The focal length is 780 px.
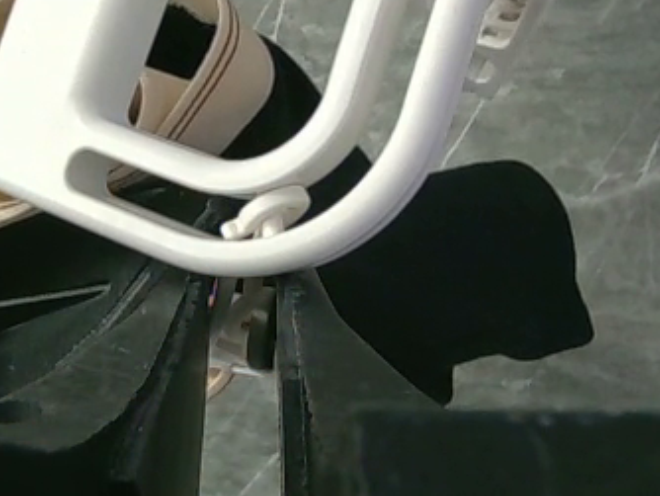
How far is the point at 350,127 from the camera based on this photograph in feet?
0.380

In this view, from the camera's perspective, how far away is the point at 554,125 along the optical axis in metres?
0.544

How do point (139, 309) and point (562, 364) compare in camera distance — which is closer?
point (139, 309)

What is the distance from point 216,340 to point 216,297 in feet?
0.036

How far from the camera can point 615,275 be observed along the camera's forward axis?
51.0 cm

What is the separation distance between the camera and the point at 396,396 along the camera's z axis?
83 mm

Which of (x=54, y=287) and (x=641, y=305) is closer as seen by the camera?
(x=54, y=287)

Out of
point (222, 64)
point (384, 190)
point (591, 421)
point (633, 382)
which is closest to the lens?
point (591, 421)

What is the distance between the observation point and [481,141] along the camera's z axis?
0.555 metres

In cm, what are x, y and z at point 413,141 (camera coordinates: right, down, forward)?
(1.2, -1.5, 11.2)

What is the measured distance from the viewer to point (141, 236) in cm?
12.4

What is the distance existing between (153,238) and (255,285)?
2.5 centimetres

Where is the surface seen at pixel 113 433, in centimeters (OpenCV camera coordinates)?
(-1.9, 1.6, 6.7)

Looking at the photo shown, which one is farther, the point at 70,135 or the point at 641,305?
the point at 641,305

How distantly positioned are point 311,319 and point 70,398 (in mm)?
37

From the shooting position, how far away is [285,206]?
11.9 centimetres

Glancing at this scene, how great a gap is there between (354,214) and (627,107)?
0.475m

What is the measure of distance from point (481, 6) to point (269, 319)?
0.066 m

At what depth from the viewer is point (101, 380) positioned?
84 millimetres

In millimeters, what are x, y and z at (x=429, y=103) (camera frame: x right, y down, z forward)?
(14, -21, 111)

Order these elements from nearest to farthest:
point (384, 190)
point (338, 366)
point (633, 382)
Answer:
point (338, 366) < point (384, 190) < point (633, 382)

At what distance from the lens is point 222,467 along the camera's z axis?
0.544 meters

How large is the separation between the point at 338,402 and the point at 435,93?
51 millimetres
